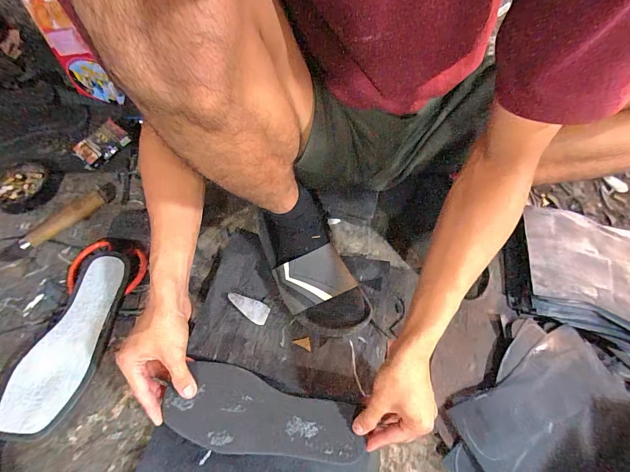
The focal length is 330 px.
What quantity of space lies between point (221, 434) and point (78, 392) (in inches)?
8.15

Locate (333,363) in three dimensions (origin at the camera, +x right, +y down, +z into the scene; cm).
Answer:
(2.7, 18.4, 47.3)

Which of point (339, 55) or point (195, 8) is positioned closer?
point (195, 8)

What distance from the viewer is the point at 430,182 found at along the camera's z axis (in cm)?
51.6

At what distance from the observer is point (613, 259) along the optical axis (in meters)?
0.575

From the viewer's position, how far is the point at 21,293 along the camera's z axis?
502 mm

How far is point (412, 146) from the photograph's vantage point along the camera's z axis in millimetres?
486

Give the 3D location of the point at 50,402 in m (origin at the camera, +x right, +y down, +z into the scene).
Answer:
(-0.337, 0.213, 0.416)

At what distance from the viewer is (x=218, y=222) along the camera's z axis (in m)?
0.597

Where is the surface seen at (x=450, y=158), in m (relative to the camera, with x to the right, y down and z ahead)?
(0.201, -0.116, 0.486)

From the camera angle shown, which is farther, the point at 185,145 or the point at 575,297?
the point at 575,297

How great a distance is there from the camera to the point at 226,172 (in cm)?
27.4

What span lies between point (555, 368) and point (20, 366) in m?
0.740

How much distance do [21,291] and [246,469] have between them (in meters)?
0.433

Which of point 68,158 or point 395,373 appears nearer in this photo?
point 395,373

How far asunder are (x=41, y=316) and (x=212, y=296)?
0.815 ft

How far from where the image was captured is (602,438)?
44.6 centimetres

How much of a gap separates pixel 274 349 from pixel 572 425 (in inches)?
16.66

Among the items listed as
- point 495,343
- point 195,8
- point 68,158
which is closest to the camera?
point 195,8

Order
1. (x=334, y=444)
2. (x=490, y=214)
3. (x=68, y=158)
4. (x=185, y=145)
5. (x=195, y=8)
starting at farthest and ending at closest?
1. (x=68, y=158)
2. (x=334, y=444)
3. (x=490, y=214)
4. (x=185, y=145)
5. (x=195, y=8)

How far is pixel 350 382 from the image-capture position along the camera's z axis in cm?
46.0

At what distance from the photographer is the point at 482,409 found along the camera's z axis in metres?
0.445

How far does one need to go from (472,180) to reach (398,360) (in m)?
0.213
